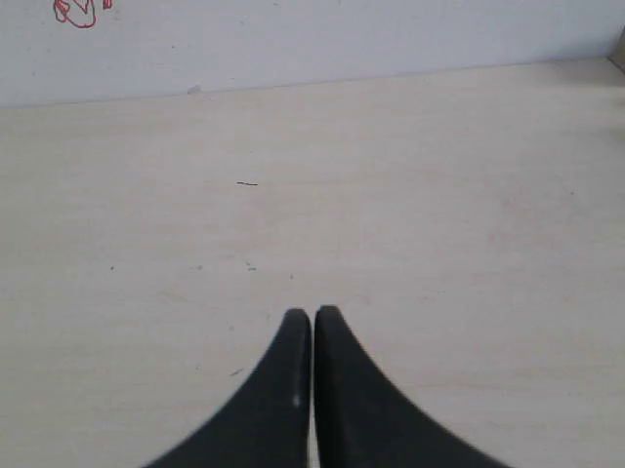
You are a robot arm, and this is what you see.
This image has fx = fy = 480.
| measured depth of point column 340, row 248 | 0.380 metres |
| point column 143, row 67 vs point column 552, row 218 nearer | point column 552, row 218 |
| point column 435, row 72 distance to camera | 0.622 metres |
| point column 395, row 187 vs point column 428, row 446 depth delta | 0.374 metres |
| point column 556, row 357 range from camera | 0.290 metres |
